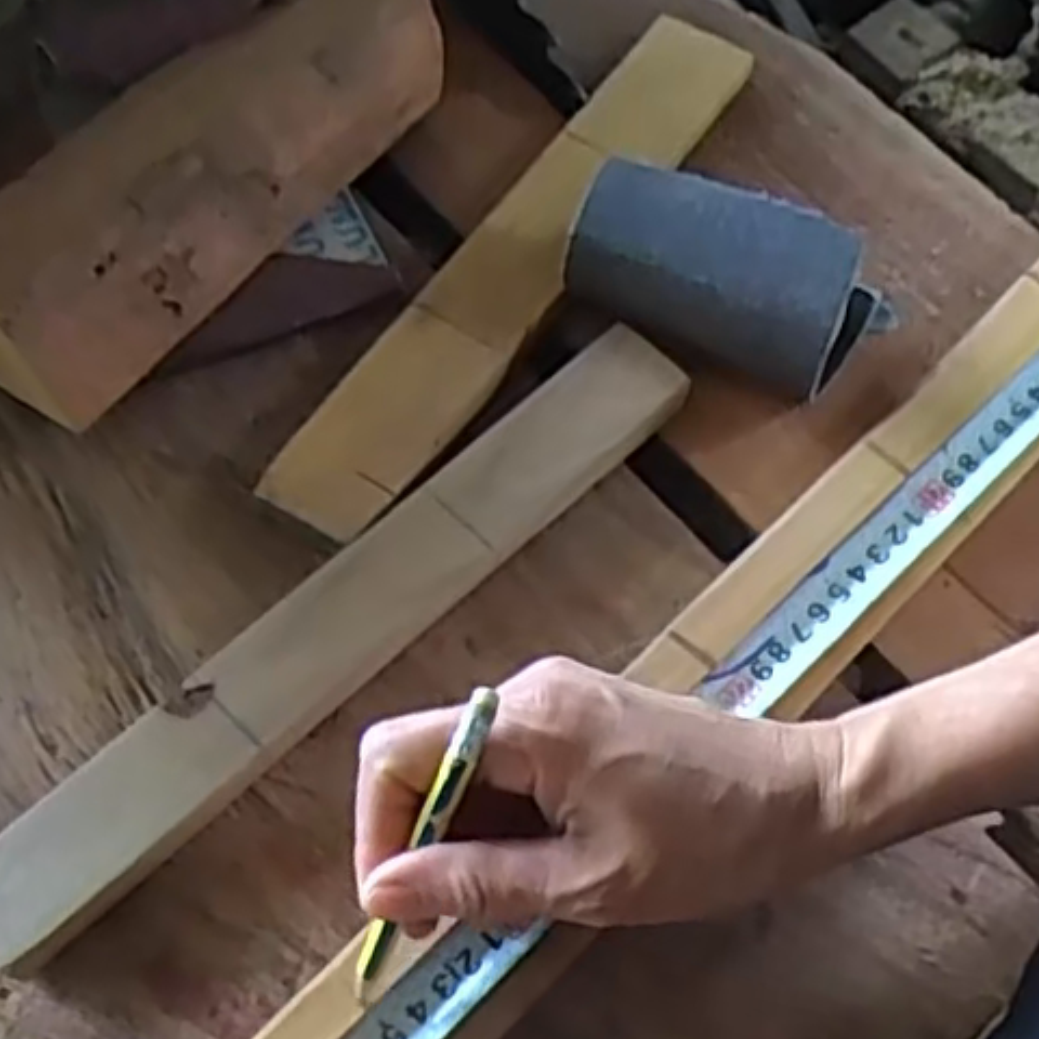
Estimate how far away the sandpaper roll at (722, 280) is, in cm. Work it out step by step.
Endpoints: (582, 203), (866, 331)
Physical span ≈ 11.3 cm
Span in pixels = √((866 - 582)² + (331 - 203)²) = 312 px
Focal length ≈ 1270 px
Distance = focal length × physical span / span in pixels = 1270 × 11.3 / 312 = 46.0 cm
